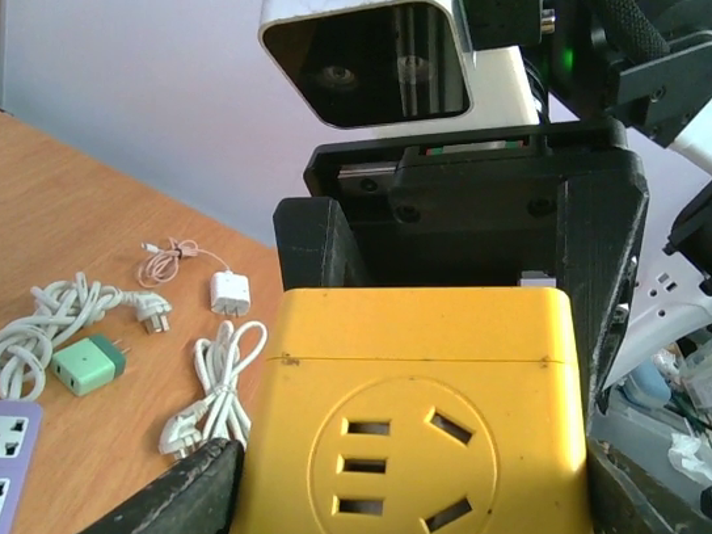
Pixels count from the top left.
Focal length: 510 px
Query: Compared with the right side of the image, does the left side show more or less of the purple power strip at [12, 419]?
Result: more
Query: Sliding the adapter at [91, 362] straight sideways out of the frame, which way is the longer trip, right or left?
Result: right
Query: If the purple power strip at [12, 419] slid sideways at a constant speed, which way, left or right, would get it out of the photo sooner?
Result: left
